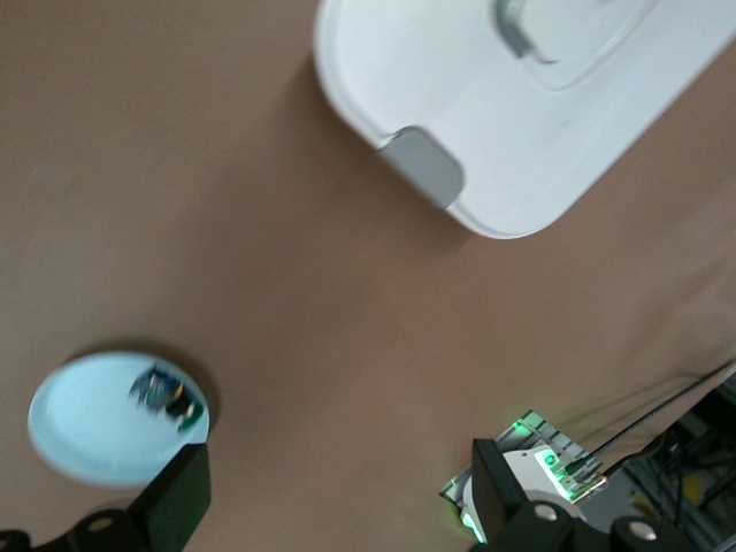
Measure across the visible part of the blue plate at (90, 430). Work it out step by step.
Actual size: about 18.7 cm
Edge pixels: (51, 464), (179, 369)
Size in the image = sqrt((179 - 51)^2 + (464 - 369)^2) = 159 px
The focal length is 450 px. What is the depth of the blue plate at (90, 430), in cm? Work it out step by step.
Depth = focal length * actual size / size in the image = 450 * 18.7 / 159 = 52.9 cm
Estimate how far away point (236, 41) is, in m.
0.392
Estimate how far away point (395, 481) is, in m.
0.661
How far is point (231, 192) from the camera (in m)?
0.444
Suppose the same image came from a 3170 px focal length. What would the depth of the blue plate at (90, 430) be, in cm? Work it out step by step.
Depth = focal length * actual size / size in the image = 3170 * 18.7 / 159 = 372.8 cm
